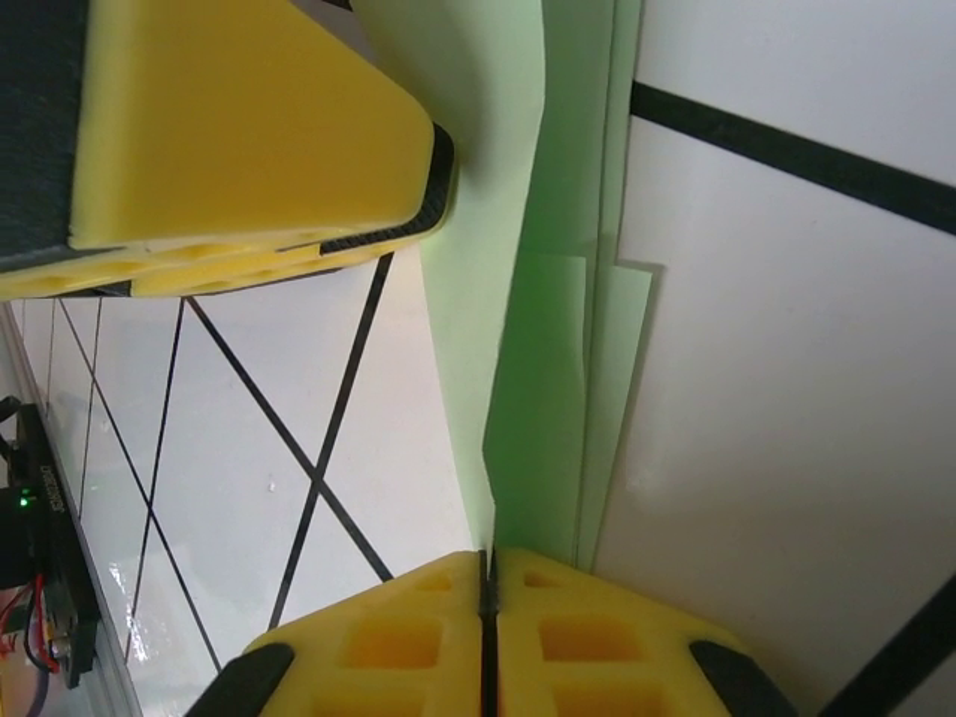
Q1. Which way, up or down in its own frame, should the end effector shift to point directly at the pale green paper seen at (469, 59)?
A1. For pointing at the pale green paper seen at (469, 59), the required vertical shift in the end effector's frame is up.

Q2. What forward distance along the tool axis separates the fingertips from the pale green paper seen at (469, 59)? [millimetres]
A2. To be level with the pale green paper seen at (469, 59), the gripper must still advance 37 mm.

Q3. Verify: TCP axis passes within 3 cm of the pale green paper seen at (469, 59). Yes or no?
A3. No.

